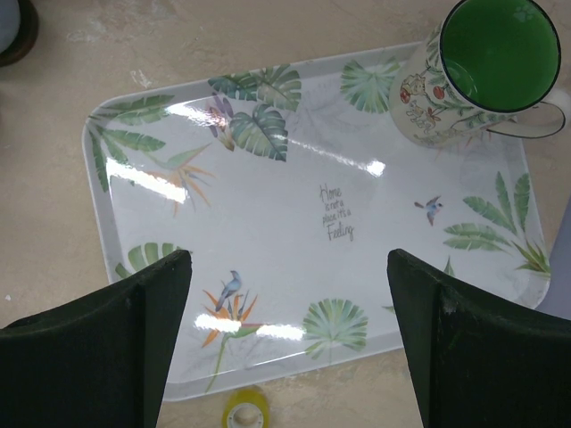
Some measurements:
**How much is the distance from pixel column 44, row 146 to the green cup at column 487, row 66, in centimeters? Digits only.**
45.4

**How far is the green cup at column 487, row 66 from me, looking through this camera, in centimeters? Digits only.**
34.2

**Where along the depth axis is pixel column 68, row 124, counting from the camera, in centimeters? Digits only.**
35.8

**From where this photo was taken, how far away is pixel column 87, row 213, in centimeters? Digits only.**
35.7

